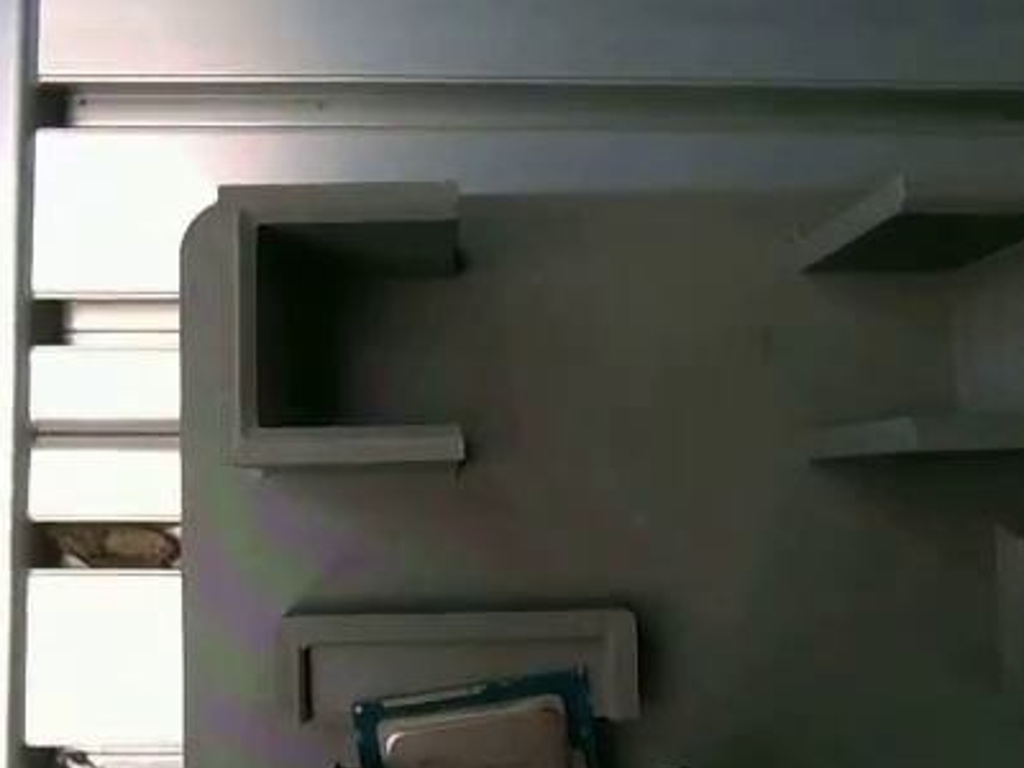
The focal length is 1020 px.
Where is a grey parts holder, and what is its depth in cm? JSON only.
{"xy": [1017, 290], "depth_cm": 15.7}
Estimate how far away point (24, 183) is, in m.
0.183
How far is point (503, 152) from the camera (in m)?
0.184
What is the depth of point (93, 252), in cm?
18.3
